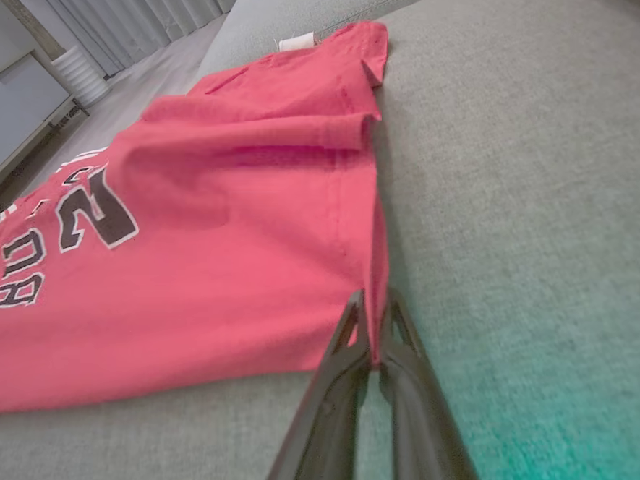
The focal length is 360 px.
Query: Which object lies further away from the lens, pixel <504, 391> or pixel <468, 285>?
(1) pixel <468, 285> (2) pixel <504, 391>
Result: (1)
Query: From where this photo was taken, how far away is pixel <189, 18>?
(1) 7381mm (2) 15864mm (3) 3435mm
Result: (3)
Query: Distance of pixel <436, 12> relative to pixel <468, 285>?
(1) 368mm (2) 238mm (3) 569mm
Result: (2)
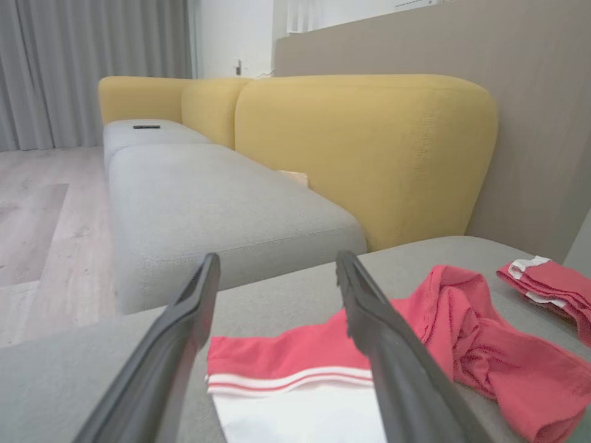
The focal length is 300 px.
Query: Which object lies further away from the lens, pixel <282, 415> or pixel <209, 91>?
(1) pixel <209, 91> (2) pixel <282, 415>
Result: (1)
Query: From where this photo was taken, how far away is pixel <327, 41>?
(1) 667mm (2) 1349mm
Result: (2)
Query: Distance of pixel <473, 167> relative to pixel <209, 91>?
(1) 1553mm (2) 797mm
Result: (1)
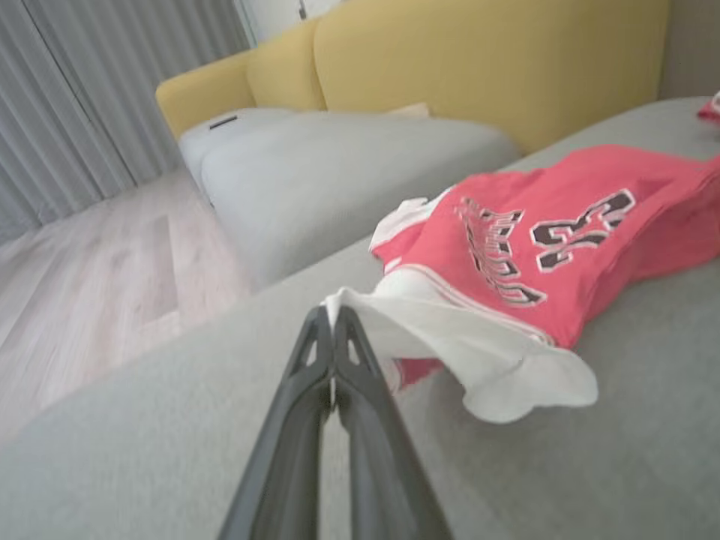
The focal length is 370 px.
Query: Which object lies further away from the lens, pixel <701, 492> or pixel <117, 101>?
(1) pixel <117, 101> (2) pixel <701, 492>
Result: (1)
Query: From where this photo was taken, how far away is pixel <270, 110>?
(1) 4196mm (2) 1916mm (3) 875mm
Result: (2)
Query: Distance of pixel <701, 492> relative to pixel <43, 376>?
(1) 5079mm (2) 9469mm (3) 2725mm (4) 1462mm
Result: (4)
